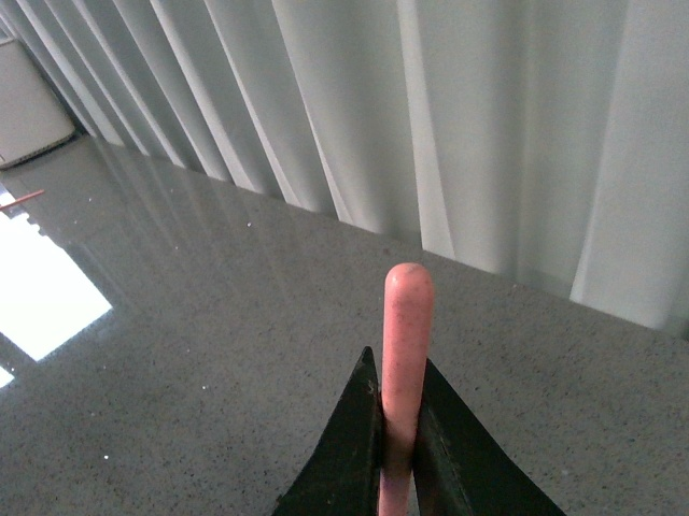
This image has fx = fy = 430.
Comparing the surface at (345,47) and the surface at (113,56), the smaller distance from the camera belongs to the surface at (345,47).
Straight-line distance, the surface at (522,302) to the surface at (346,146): 28.5 centimetres.
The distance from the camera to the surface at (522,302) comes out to 47.9 centimetres.
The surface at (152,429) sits 46.3 centimetres from the camera.
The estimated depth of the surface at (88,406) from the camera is 51.0 centimetres.
